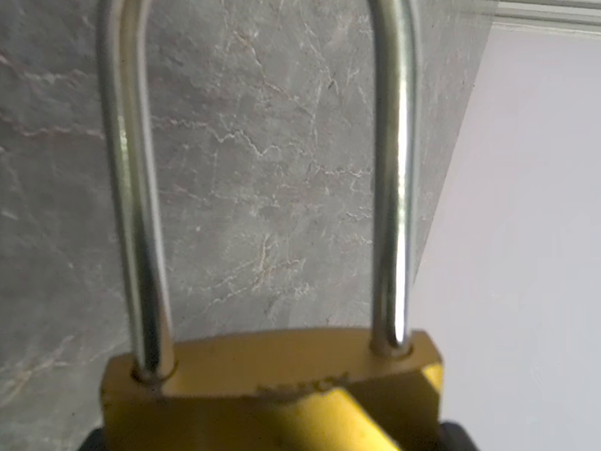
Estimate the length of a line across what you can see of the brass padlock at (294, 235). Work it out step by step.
Actual size ≈ 4.4 cm
Endpoints: (121, 249), (411, 227)
Size in pixels = √((411 - 121)² + (249 - 227)²) = 291 px
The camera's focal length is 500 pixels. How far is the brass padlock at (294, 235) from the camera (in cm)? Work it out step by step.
Distance from the camera = focal length · actual size / size in pixels = 500 · 4.4 / 291 = 7.6 cm
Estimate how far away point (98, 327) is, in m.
0.133
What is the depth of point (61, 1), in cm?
10.2
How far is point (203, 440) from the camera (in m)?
0.078
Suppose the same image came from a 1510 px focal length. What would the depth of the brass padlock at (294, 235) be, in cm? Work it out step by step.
Distance from the camera = focal length · actual size / size in pixels = 1510 · 4.4 / 291 = 22.8 cm
